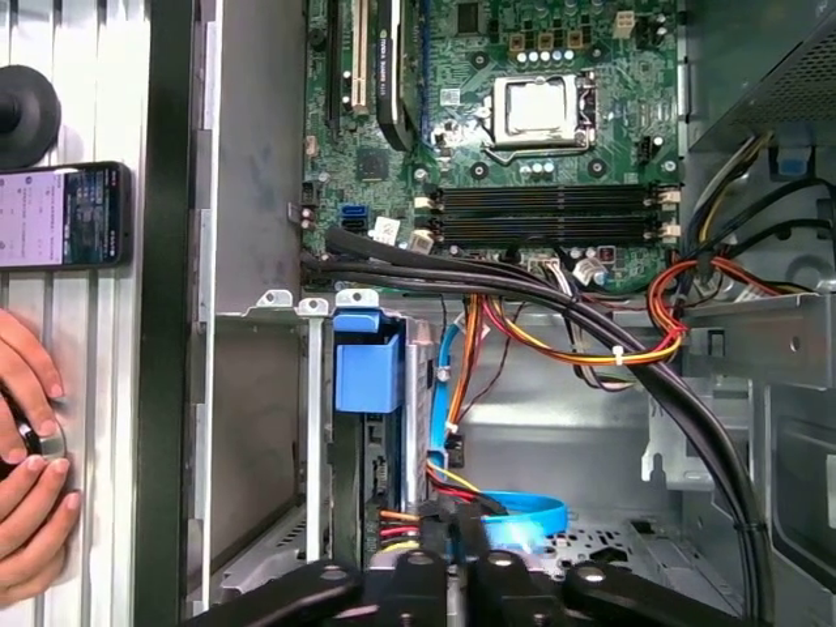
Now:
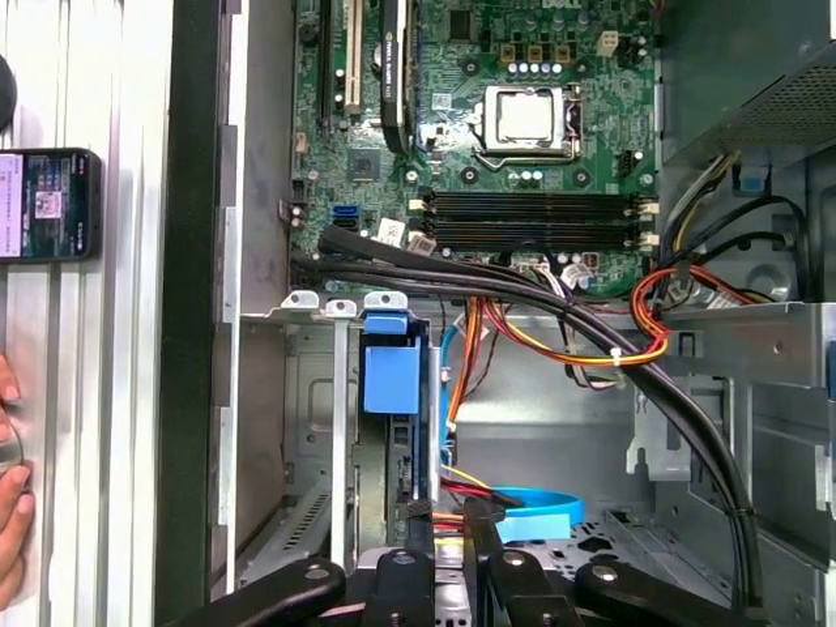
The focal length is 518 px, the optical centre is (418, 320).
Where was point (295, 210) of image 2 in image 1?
[305, 212]
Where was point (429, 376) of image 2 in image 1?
[405, 375]
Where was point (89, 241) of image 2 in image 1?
[120, 247]
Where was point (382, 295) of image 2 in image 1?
[353, 293]
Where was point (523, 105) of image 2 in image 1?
[533, 95]
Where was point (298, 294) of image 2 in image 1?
[273, 293]
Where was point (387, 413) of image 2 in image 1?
[360, 412]
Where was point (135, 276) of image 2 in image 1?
hidden
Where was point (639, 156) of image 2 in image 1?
[659, 141]
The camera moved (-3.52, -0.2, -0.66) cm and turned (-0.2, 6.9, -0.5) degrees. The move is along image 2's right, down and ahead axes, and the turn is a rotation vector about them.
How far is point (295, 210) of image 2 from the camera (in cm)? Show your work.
In image 1: (305, 212)
Lens distortion: small
Without the rotation = (305, 212) rotated by (0.2, -6.9, 0.5) degrees = (238, 205)
Shift in x = 238 - 295 = -57 px
Pixels from centre = 238 - 418 = -180 px
Depth = (focal length * move right - pixels from centre * move ahead) / shift = (518 * (-3.52) - (-180) * (-0.66)) / (-57) = (-1823.36 - 118.8) / (-57) = -1942.16 / (-57) = 34.1 cm
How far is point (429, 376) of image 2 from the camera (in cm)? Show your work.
In image 1: (405, 375)
Lens distortion: small
Without the rotation = (405, 375) rotated by (0.2, -6.9, 0.5) degrees = (342, 373)
Shift in x = 342 - 429 = -87 px
Pixels from centre = 342 - 418 = -76 px
Depth = (focal length * move right - pixels from centre * move ahead) / shift = (518 * (-3.52) - (-76) * (-0.66)) / (-87) = (-1823.36 - 50.16) / (-87) = -1873.52 / (-87) = 21.5 cm
